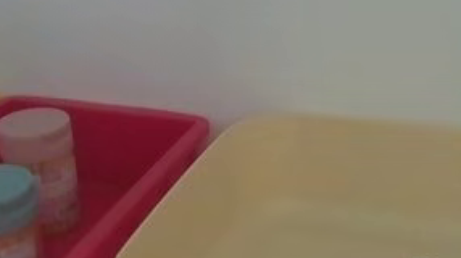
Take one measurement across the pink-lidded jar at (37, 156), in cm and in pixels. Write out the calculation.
Actual size ≈ 8.8 cm
Edges: (30, 108), (50, 232)
Size in pixels = √((50 - 30)² + (232 - 108)²) = 126 px
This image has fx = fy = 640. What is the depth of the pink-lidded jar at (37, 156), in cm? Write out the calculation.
Distance = focal length · actual size / size in pixels = 640 · 8.8 / 126 = 44.7 cm
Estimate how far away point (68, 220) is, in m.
0.45
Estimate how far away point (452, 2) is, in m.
0.41
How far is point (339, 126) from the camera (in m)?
0.46
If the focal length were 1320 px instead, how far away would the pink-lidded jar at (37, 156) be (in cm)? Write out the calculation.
Distance = focal length · actual size / size in pixels = 1320 · 8.8 / 126 = 92.2 cm
